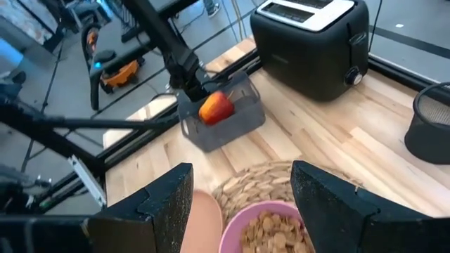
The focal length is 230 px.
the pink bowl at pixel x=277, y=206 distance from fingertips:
27 cm
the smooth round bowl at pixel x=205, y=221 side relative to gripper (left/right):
Left
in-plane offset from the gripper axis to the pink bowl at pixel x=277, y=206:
Right 7 cm / down 18 cm
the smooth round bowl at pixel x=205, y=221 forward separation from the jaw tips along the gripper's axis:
26 cm
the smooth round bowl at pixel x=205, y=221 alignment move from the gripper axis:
Left 5 cm / down 27 cm
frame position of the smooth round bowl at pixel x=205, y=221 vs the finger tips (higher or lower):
Lower
